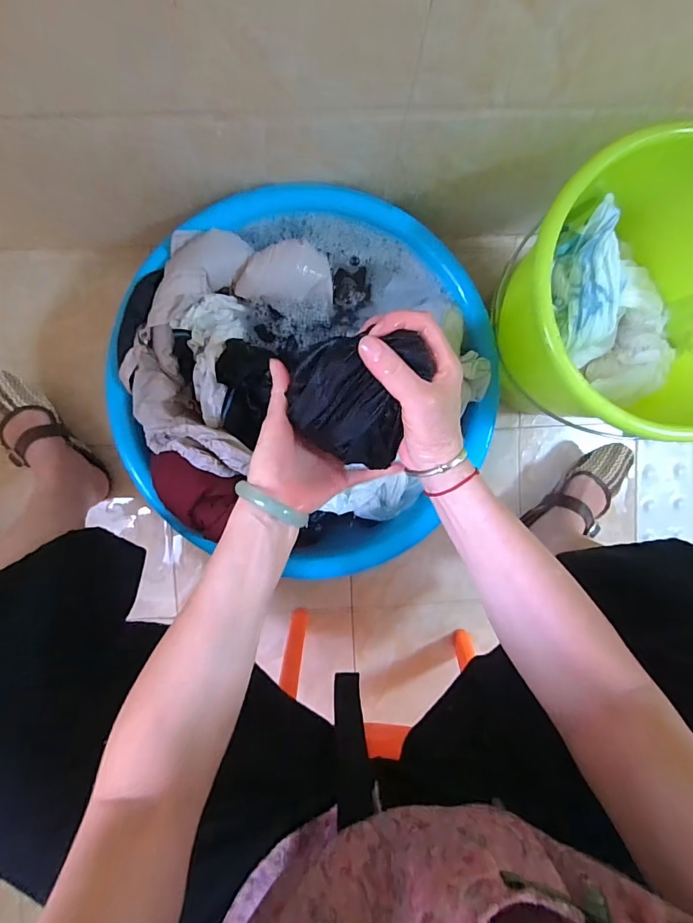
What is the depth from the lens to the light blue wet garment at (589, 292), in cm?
55.6
